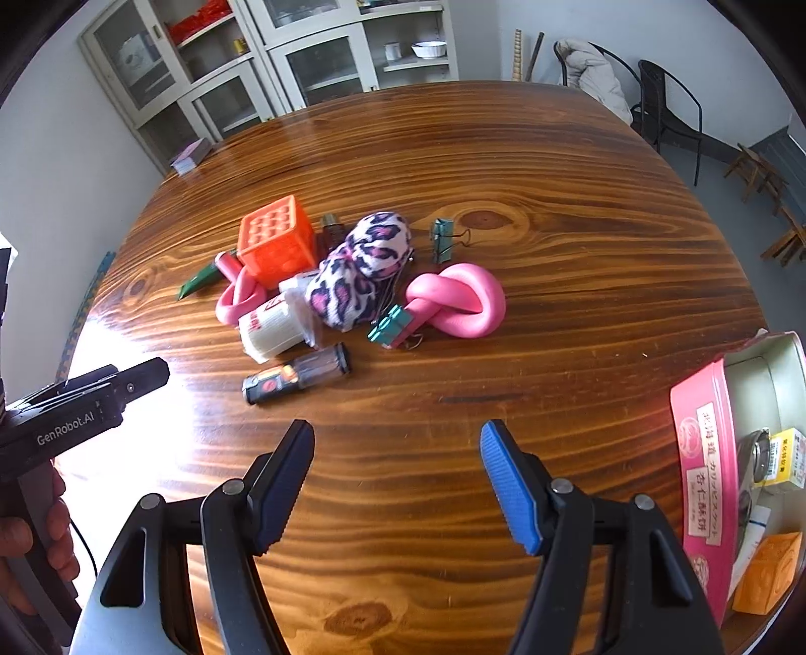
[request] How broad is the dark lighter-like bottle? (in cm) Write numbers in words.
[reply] Two centimetres
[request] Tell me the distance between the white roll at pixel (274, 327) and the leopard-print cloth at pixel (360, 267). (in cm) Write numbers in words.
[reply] Seven centimetres
